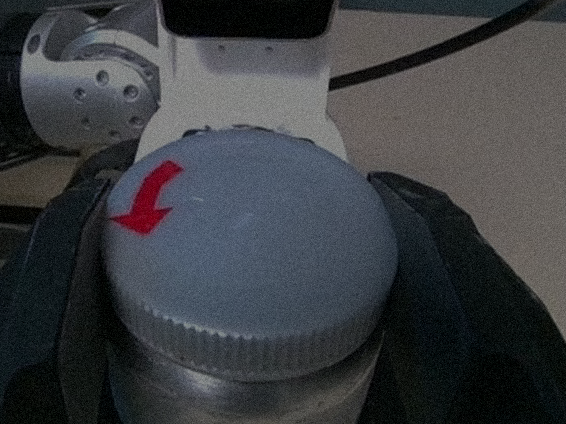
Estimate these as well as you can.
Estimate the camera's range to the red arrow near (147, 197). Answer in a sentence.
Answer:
In this image, the depth of the red arrow near (147, 197) is roughly 11.3 centimeters.
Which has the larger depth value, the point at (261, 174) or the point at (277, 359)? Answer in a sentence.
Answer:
Comparing the point at (277, 359) and the point at (261, 174), the more distant object is the point at (261, 174).
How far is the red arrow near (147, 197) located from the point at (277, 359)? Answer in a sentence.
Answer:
The point at (277, 359) lies at a distance from the red arrow near (147, 197) of about 3.7 centimeters.
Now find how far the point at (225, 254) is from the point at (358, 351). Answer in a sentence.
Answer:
As the crow flies, the point at (358, 351) to the point at (225, 254) is 2.7 centimeters.
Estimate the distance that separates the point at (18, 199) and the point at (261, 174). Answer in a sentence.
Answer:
The point at (18, 199) and the point at (261, 174) sit about 119.0 centimeters from each other.
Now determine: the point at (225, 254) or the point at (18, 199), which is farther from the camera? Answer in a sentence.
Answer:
Of the two, the point at (225, 254) and the point at (18, 199), the farther is the point at (18, 199).
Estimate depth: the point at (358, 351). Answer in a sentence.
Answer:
The point at (358, 351) lies at roughly 11.0 centimeters from the camera.
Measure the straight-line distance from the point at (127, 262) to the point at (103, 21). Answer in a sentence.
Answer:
The distance of the point at (127, 262) from the point at (103, 21) is about 18.8 centimeters.
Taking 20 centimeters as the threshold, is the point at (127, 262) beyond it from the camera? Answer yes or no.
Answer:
No
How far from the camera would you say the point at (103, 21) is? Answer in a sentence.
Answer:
In this image, the depth of the point at (103, 21) is roughly 26.0 centimeters.
